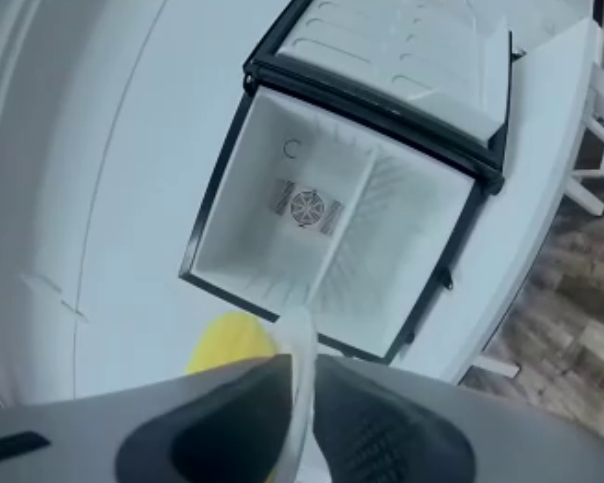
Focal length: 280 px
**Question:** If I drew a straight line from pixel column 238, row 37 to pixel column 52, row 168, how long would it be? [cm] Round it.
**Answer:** My estimate is 126 centimeters.

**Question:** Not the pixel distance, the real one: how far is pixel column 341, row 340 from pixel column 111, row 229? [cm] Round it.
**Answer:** About 131 centimeters.

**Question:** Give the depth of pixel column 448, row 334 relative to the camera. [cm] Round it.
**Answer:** It's roughly 41 centimeters from the lens.

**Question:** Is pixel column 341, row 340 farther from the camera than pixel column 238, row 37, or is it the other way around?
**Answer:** It would be pixel column 238, row 37.

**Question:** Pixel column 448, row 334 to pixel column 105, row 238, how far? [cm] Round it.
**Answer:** Best guess: 153 centimeters.

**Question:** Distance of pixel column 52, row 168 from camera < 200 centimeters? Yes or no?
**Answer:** yes

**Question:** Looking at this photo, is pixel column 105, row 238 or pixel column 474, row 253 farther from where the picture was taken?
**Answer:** Pixel column 105, row 238 lies farther out.

